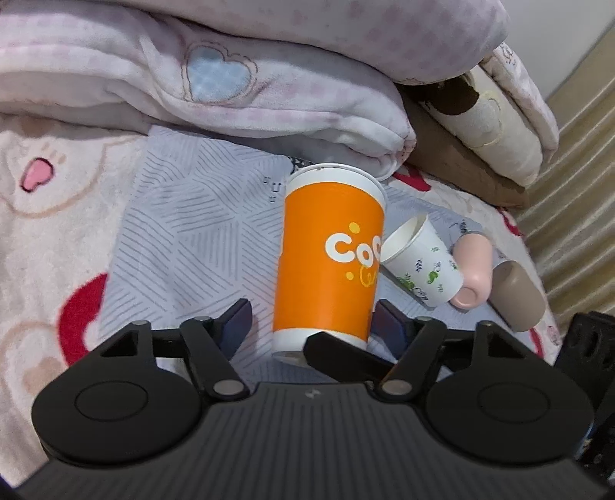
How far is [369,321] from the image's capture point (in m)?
0.170

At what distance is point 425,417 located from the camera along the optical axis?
0.050 meters

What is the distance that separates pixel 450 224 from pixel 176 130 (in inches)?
16.46

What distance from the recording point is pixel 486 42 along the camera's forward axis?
229 millimetres

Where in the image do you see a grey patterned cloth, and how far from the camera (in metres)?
(200, 215), 0.212 metres

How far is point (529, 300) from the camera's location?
33.2cm

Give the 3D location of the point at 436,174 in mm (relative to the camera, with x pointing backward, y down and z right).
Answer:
(-544, -133, 259)

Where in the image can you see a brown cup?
(519, 296)

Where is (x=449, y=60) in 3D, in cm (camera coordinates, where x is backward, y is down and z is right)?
(-24.5, -19.7, 15.4)

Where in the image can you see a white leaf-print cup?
(423, 265)

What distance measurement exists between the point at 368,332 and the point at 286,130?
0.641 ft

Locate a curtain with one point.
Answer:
(577, 154)

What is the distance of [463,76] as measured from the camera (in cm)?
37.5

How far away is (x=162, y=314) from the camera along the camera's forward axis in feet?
0.515

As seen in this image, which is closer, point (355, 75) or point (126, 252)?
point (126, 252)

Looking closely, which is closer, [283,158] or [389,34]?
[389,34]

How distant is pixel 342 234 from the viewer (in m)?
0.179

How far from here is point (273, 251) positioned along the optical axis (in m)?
0.232

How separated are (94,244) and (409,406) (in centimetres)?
22.0

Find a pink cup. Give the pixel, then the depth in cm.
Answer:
[475,269], 29.2 cm

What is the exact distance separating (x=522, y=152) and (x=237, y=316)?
712 millimetres

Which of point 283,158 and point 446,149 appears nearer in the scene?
point 283,158
